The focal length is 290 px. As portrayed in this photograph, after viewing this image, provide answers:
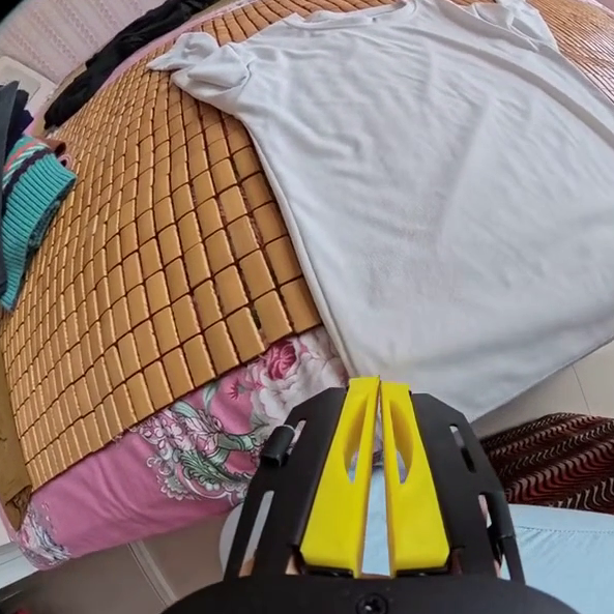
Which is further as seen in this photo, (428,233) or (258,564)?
(428,233)

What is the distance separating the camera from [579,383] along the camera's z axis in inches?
24.60

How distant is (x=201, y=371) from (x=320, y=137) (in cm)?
25.1

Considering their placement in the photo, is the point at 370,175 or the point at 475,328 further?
the point at 370,175

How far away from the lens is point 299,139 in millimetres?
290

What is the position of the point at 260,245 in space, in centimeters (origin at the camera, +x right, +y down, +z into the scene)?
(-4.2, -5.4, 26.2)

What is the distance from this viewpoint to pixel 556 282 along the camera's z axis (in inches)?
7.52

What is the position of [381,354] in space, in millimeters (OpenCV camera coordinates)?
(54, 34, 208)

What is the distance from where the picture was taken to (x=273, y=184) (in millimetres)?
270

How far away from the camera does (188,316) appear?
0.866ft

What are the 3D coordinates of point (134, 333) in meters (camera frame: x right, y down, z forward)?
(-0.177, 0.018, 0.278)

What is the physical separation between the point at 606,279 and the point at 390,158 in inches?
9.29

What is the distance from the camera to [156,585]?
776mm

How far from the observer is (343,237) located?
244 millimetres

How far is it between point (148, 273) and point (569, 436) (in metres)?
0.721

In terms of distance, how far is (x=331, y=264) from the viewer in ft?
0.774

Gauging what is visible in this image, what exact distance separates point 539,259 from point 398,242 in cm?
12.5

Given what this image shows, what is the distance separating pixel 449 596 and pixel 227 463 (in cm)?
23.4

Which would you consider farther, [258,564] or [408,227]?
[408,227]

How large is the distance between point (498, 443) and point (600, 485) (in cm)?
34.7

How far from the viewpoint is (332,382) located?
0.721 feet
